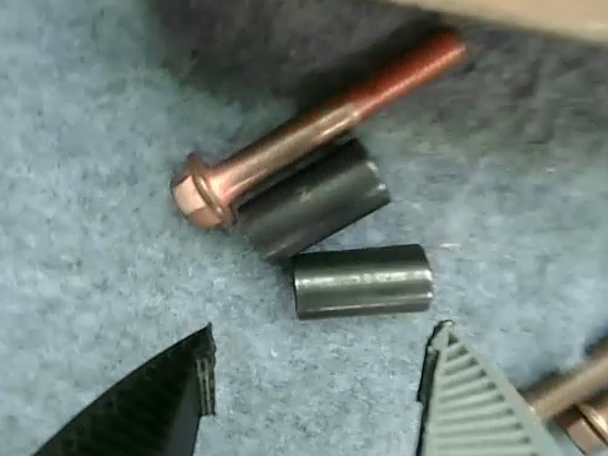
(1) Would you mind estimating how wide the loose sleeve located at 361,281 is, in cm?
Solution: Looks like 1.7 centimeters.
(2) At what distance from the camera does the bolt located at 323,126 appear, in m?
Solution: That's 0.129 meters.
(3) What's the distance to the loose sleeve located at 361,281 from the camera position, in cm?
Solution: 14.1 centimeters or so.
